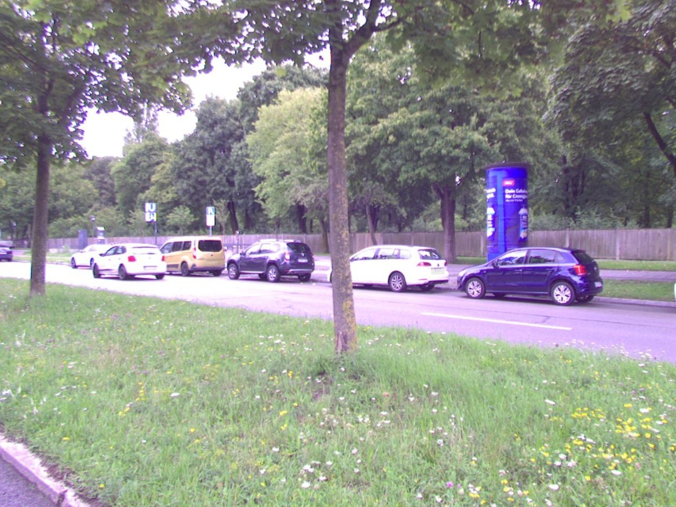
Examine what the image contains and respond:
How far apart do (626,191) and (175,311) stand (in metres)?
43.1

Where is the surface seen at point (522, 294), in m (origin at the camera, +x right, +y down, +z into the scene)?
(4.78, 1.03, 13.78)

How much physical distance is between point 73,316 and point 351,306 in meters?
5.81

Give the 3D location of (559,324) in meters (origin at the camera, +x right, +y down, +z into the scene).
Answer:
(4.01, 1.25, 9.59)

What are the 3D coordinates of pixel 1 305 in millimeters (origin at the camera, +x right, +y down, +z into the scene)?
(-6180, 929, 10689)

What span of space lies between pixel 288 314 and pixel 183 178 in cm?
5721

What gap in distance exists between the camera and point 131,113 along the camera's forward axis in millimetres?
11319

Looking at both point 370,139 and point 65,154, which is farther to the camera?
point 370,139

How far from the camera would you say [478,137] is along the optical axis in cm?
2031

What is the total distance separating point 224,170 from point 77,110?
173ft

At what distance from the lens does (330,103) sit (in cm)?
506

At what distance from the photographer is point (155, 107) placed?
40.5 ft

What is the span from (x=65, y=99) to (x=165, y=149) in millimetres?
73956

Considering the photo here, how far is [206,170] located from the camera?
212 ft

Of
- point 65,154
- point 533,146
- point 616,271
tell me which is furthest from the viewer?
point 533,146

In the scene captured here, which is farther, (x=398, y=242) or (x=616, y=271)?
(x=398, y=242)

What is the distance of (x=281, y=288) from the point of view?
62.7ft

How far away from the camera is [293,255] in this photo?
69.9 feet

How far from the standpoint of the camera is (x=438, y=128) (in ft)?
71.0

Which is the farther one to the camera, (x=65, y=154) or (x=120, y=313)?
(x=65, y=154)

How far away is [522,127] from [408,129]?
5.37 metres

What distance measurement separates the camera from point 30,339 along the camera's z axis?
7388 millimetres

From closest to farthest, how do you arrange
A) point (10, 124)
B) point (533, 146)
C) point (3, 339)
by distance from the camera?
1. point (3, 339)
2. point (10, 124)
3. point (533, 146)
